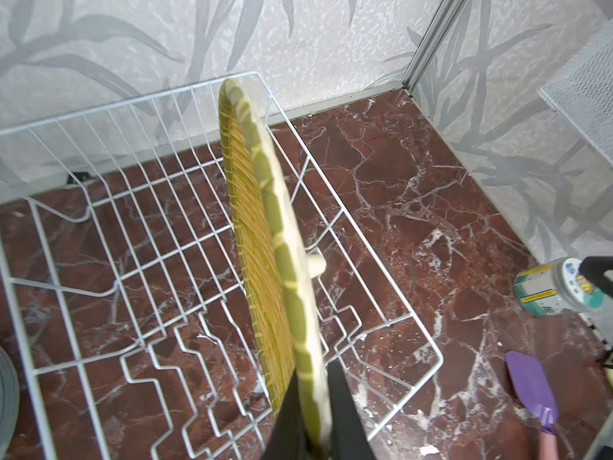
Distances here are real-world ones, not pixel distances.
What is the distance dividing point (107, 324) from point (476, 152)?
77.7 cm

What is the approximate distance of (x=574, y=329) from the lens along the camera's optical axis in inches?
17.91

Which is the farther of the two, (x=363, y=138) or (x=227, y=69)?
(x=363, y=138)

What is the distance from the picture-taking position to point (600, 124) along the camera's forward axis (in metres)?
0.34

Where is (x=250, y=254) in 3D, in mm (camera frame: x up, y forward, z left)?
(-15, 170, 35)

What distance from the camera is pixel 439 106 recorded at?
64.9cm

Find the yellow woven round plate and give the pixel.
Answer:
(267, 238)

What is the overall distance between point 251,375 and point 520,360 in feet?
1.41

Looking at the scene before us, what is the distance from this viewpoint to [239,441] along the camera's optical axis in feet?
1.04

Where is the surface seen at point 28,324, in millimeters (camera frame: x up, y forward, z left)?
(-106, 329, 333)

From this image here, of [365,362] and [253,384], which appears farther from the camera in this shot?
[365,362]

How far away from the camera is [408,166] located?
53.9 centimetres

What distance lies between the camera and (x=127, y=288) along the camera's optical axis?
0.36 meters

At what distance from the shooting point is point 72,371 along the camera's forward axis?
1.044 ft

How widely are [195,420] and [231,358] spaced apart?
71 mm

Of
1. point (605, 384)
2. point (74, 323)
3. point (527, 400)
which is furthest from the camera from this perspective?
point (605, 384)

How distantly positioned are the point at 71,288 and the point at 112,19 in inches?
12.27

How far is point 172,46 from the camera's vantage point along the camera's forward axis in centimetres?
36.4
